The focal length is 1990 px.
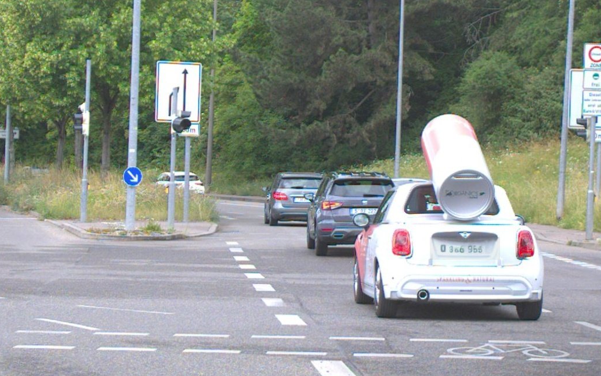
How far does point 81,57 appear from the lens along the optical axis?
60604 millimetres

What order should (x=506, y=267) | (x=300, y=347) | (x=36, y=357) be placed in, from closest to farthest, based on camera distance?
(x=36, y=357) < (x=300, y=347) < (x=506, y=267)

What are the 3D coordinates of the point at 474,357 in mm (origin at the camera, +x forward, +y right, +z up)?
(16289, 1416, -1369)

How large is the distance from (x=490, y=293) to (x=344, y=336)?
2.14m

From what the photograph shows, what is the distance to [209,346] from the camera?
1681 cm

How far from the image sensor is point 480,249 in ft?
65.0

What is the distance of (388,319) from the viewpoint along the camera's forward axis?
20460 mm

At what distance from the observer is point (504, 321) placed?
20.8m

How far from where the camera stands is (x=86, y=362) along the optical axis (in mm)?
15052

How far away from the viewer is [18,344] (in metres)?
16.6

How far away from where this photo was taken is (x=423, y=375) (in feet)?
48.1

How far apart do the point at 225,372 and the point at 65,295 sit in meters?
9.10

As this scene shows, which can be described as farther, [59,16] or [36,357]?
[59,16]

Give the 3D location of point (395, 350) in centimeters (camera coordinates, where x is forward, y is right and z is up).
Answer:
(1677, 80, -135)

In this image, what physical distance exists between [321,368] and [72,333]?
3666mm

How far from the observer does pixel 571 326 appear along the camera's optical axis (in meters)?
19.8

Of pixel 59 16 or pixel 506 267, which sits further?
pixel 59 16

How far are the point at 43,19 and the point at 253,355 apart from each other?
45981 mm

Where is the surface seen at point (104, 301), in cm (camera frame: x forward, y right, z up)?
(2266, -224, -128)

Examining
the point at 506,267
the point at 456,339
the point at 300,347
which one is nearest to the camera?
the point at 300,347

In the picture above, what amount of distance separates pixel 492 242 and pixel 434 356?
3.75 meters

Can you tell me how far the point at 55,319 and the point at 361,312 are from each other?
3.63 m

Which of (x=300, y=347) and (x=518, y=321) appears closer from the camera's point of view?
(x=300, y=347)
